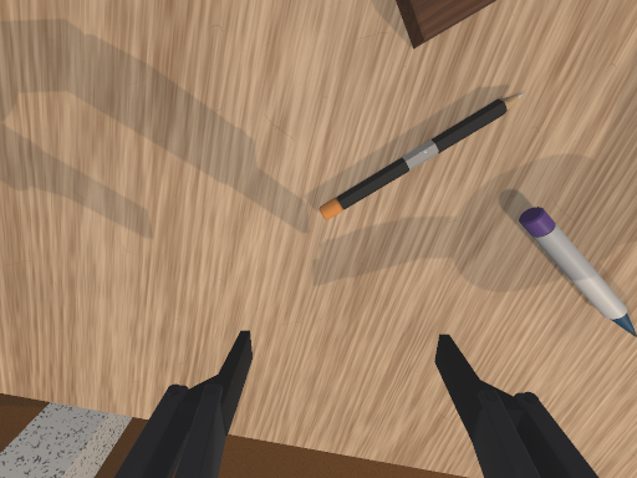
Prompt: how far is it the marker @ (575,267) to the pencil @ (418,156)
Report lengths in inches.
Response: ~5.0 in

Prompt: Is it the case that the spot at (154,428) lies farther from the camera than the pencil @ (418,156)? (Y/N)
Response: N

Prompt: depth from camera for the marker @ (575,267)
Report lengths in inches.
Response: ~7.4 in

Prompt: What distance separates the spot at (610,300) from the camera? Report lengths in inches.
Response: ~7.7 in

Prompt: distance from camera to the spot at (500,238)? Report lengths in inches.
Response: ~7.7 in

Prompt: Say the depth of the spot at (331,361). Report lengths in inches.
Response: ~9.0 in

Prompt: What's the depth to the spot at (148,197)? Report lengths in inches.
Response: ~7.2 in

